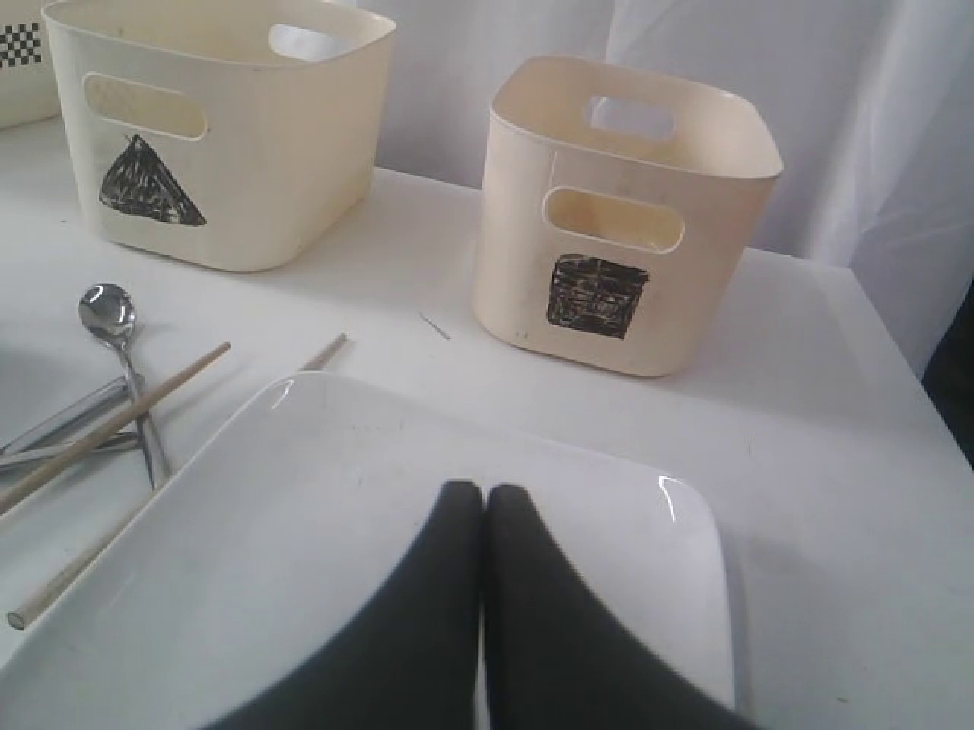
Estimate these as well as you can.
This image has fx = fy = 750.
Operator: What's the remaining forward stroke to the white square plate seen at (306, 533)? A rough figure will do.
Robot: Roughly 18 cm ahead of the tips.
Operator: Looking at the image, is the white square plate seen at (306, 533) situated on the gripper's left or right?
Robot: Left!
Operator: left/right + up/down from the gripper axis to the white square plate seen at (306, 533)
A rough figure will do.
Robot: Go 8 cm to the left and 13 cm down.
